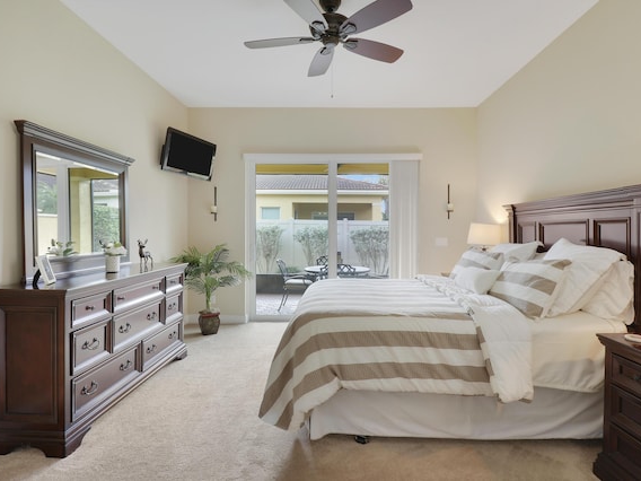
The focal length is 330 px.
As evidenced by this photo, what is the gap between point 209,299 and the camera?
14.1 ft

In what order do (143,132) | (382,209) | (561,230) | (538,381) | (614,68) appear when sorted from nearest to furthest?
(538,381)
(614,68)
(561,230)
(143,132)
(382,209)

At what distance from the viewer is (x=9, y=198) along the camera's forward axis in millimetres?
2146

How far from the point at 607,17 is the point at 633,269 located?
1846mm

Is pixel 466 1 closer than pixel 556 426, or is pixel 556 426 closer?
pixel 556 426

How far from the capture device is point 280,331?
433 cm

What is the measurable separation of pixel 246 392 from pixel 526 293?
7.35 ft

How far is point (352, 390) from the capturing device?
6.45 feet

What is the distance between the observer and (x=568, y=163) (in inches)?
109

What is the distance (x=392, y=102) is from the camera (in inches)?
170

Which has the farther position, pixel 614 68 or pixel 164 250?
pixel 164 250

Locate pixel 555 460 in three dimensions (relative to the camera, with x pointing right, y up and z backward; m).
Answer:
(1.36, -1.27, -1.86)

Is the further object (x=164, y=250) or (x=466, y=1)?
(x=164, y=250)

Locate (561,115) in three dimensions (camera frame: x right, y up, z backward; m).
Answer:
(2.13, 1.10, -2.84)

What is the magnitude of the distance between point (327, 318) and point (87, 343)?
1570 millimetres

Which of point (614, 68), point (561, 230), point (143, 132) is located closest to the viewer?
point (614, 68)

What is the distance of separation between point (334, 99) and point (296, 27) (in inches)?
58.9

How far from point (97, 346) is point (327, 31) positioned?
2723mm

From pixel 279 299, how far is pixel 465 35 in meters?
3.89

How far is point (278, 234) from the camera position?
486 cm

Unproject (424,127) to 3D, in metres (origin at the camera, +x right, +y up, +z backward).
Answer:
(1.45, 1.57, -4.52)

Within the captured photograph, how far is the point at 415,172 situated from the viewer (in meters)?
4.53

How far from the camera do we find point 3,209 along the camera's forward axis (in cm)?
211
